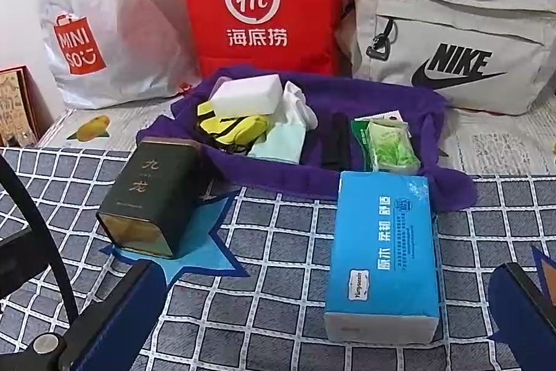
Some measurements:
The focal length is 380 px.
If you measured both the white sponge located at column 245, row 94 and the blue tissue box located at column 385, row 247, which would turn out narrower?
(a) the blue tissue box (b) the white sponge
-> b
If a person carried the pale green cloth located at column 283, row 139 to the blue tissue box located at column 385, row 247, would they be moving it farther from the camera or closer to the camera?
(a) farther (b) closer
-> b
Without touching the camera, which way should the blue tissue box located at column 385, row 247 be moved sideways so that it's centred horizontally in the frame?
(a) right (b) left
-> b
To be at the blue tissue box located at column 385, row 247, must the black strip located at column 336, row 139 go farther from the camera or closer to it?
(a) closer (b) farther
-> a
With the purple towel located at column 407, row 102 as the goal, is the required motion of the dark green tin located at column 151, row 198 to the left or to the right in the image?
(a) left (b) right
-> b
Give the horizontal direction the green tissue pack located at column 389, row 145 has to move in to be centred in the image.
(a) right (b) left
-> b
